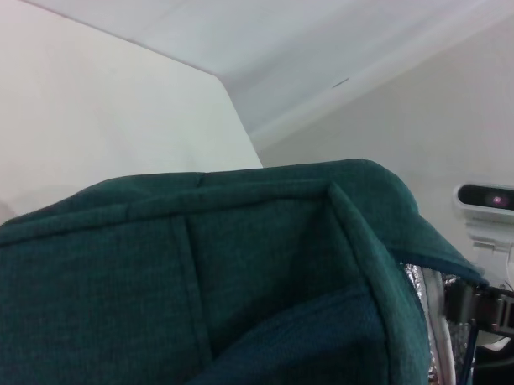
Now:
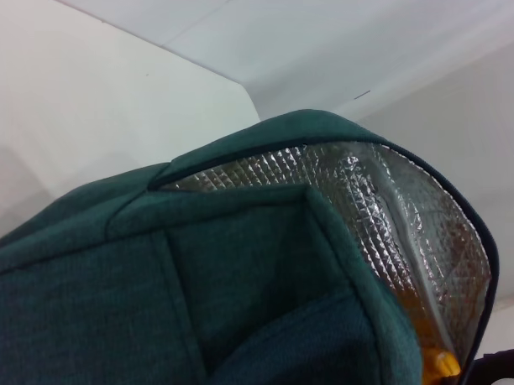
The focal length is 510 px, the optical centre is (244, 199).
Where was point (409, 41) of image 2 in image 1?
[385, 28]
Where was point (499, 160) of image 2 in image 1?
[478, 144]
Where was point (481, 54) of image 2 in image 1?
[459, 38]
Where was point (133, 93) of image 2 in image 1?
[97, 90]
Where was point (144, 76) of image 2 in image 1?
[109, 72]
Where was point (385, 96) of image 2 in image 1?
[364, 82]
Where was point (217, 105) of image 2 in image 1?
[190, 98]
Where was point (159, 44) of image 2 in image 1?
[126, 37]
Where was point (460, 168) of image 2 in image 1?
[440, 153]
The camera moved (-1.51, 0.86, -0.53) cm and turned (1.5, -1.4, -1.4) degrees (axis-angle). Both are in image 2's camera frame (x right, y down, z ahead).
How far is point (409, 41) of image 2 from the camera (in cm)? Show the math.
Match in image 1: (385, 28)
Lens distortion: small
Without the rotation = (385, 28) rotated by (-1.5, 1.4, 1.4) degrees = (401, 45)
Parallax in x = 401 - 409 = -8 px, too small to triangulate
Estimated depth ~ 89.2 cm
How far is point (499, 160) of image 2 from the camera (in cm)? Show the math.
Match in image 1: (478, 144)
Lens distortion: small
Without the rotation = (478, 144) rotated by (-1.5, 1.4, 1.4) degrees = (494, 163)
Parallax in x = 494 - 499 = -5 px, too small to triangulate
Estimated depth ~ 128.1 cm
